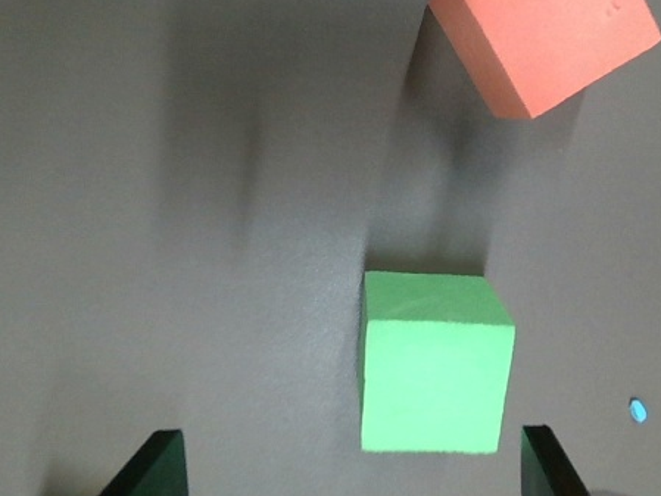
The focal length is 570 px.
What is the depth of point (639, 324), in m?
0.300
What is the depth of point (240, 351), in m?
0.286
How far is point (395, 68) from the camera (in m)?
0.266
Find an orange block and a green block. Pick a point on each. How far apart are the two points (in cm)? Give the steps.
Orange block: at (546, 12), depth ≈ 21.1 cm
Green block: at (436, 343), depth ≈ 23.2 cm
Gap across the image ≈ 13.3 cm
Depth gap = 23.2 − 21.1 = 2.1 cm
Total distance = √(gap across the image² + depth gap²) = √(13.3² + 2.1²) = 13.5 cm
